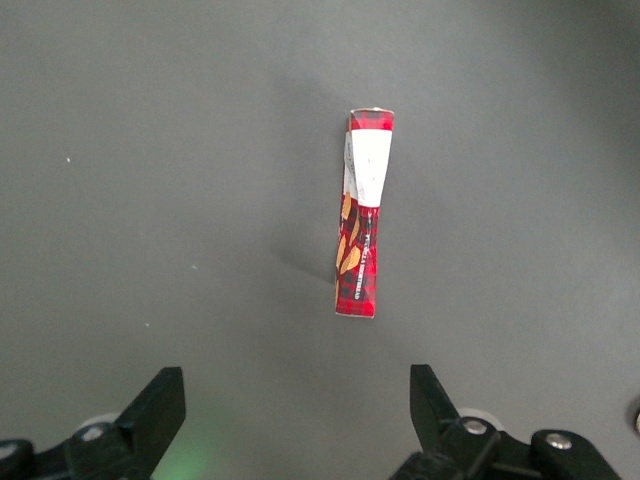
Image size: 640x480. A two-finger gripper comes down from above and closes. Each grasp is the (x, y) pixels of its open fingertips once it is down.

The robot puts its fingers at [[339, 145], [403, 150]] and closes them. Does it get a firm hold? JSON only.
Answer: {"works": false, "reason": "off_balance"}

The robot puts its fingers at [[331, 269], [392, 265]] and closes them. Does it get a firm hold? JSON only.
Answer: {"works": false, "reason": "off_balance"}

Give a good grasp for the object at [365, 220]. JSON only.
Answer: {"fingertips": [[340, 212], [386, 216]]}

